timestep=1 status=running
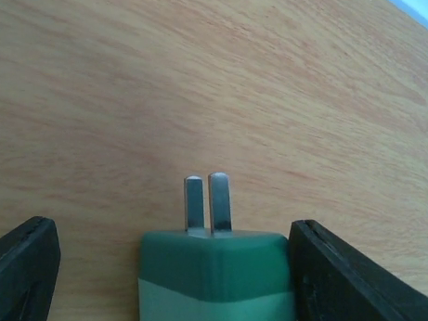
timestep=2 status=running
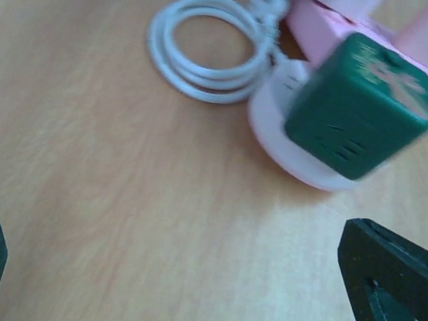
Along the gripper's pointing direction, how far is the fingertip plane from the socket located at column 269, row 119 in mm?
147
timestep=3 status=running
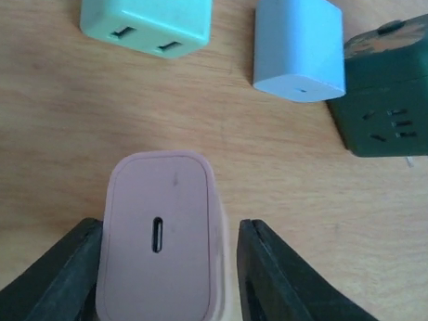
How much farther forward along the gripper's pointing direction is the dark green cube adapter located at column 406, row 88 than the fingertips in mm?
85
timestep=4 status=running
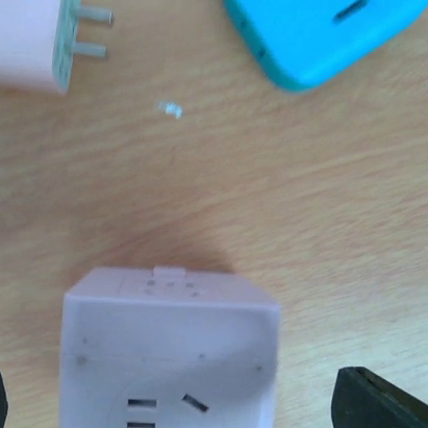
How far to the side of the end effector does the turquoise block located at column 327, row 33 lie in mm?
56 to the right
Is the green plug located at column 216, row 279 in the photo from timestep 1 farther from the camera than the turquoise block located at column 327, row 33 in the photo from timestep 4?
No.
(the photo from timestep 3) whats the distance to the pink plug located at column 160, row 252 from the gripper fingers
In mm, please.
13
